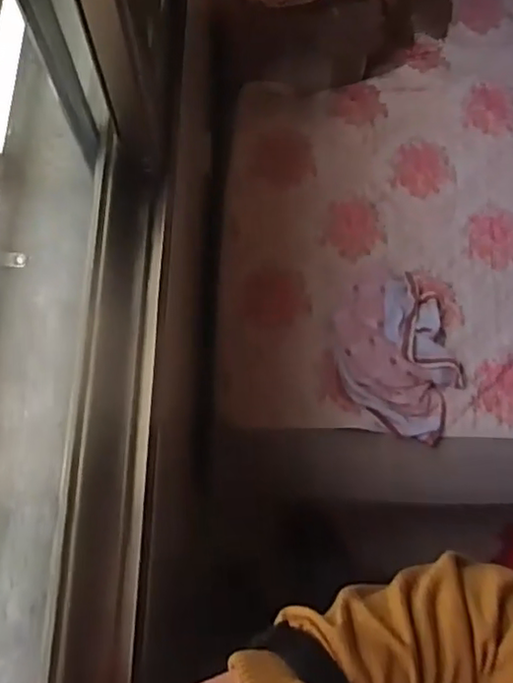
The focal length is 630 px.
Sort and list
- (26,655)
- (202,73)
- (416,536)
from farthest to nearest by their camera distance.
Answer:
1. (416,536)
2. (202,73)
3. (26,655)

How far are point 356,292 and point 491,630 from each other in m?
0.83

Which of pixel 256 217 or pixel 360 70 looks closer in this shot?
pixel 256 217

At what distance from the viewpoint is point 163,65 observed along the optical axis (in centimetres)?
64.9

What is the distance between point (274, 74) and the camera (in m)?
1.32

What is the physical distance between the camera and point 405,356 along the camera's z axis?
3.521 feet

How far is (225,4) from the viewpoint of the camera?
3.985 ft

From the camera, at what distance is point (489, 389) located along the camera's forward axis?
1113 mm

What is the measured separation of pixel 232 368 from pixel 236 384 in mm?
29

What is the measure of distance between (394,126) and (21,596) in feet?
3.73

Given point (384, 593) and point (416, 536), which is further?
point (416, 536)

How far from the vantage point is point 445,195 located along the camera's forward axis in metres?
1.20

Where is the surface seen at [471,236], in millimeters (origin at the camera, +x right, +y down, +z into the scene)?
(416, -205, 1194)

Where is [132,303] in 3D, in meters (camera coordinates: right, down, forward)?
(-0.121, -0.039, 0.619)

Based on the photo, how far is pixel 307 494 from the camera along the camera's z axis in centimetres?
111.5

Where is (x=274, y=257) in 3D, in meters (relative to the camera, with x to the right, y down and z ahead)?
(0.034, -0.154, 1.122)

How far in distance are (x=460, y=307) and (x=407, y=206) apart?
22.2cm

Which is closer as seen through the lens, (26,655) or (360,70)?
(26,655)

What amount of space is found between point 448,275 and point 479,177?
0.23 m

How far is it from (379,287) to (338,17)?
1.937ft

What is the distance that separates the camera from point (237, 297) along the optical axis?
111.8 cm

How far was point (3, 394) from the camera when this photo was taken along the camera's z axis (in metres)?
0.65

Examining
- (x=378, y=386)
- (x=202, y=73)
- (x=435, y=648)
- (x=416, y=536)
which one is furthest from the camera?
(x=416, y=536)
